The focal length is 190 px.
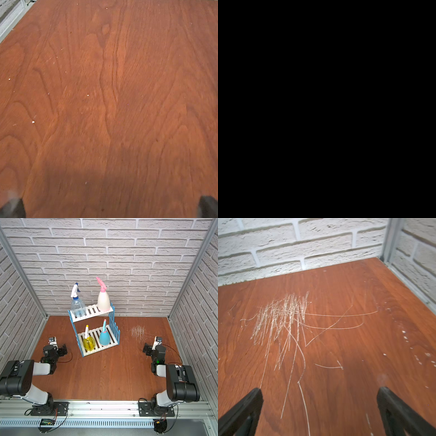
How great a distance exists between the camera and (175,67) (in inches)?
9.53

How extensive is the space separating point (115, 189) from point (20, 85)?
0.538ft

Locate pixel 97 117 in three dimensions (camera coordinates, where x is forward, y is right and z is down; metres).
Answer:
(0.203, -0.012, 0.008)

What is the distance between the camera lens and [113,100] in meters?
0.214

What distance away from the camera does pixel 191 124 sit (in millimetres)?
195

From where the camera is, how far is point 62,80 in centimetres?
23.5

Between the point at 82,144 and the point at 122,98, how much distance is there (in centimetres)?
6.7

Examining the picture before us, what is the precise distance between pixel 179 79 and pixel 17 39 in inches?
9.72

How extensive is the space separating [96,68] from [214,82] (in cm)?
15.0

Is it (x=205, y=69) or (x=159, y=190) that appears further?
(x=205, y=69)

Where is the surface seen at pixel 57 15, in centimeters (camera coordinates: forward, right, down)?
(32.2, -9.0, -15.4)

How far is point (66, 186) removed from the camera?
0.165m

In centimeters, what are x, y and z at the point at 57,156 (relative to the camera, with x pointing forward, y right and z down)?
(18.0, -4.9, 4.2)

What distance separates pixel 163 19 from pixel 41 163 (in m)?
0.276

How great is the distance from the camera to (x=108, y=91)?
8.75 inches

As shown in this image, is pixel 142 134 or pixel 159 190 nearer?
pixel 159 190

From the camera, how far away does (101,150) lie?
18.2 cm

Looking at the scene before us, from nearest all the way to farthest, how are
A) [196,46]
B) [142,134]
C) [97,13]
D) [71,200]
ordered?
[71,200], [142,134], [196,46], [97,13]

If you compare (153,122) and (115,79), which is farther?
(115,79)

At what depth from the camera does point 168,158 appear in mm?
176

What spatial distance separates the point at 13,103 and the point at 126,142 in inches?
5.39

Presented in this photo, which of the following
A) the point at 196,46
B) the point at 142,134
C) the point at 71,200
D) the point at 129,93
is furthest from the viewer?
the point at 196,46

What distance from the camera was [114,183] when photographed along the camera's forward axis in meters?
0.165
